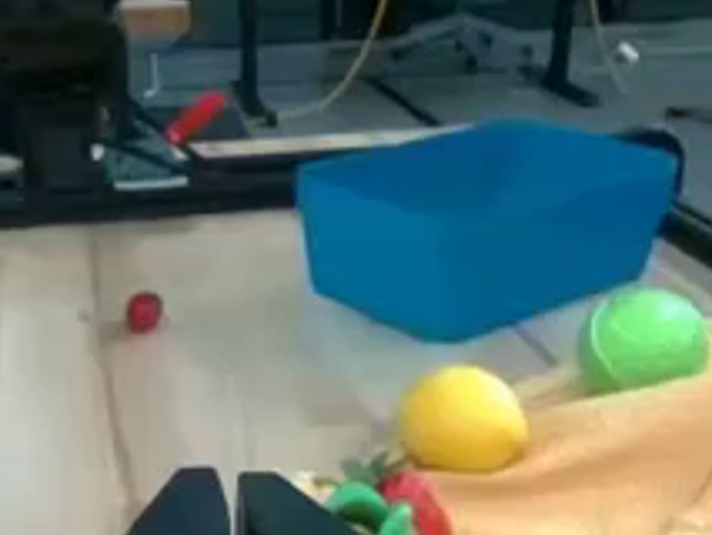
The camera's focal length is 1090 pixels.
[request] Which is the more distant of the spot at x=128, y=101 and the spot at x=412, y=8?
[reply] spot at x=412, y=8
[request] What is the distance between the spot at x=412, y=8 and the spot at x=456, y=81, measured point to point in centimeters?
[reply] 46.7
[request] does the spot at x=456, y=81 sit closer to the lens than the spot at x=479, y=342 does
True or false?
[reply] false
